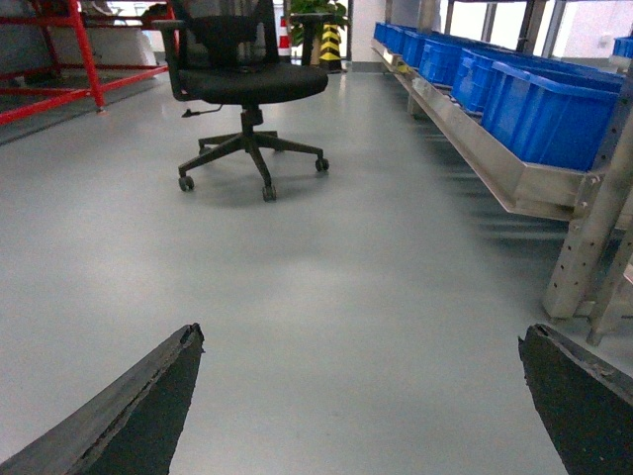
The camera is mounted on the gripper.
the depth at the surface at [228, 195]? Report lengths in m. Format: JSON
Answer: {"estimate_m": 1.55}
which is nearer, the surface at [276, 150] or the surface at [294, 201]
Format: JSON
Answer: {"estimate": "surface at [294, 201]"}
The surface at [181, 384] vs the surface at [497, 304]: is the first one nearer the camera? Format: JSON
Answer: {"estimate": true}
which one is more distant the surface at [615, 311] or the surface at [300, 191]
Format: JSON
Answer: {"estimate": "surface at [300, 191]"}
